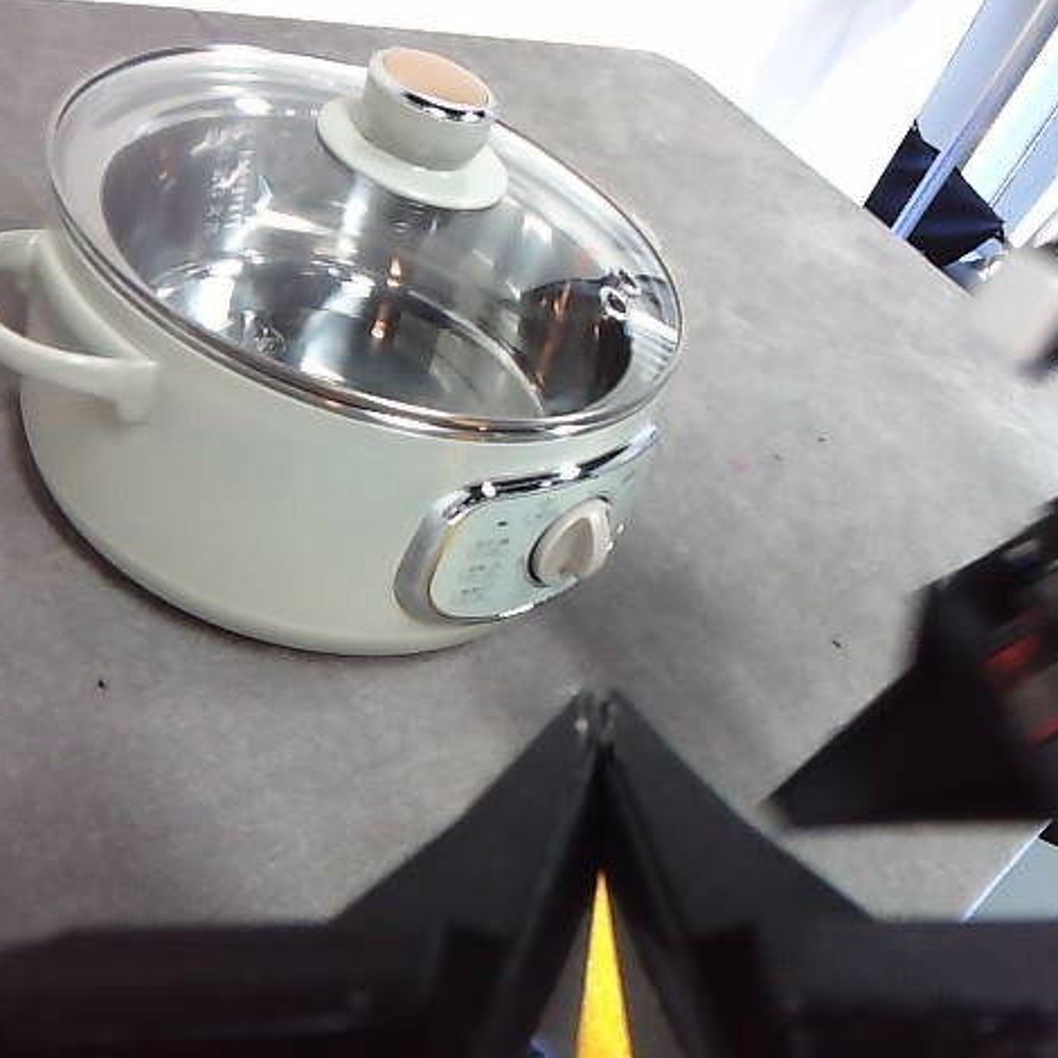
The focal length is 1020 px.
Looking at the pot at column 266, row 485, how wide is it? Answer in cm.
Approximately 22.9 centimetres.
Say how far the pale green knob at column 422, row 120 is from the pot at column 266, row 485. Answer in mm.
Approximately 133 millimetres.
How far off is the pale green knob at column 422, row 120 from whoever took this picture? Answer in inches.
Approximately 13.6 inches.
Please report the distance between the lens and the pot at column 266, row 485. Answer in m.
Approximately 0.328 metres.
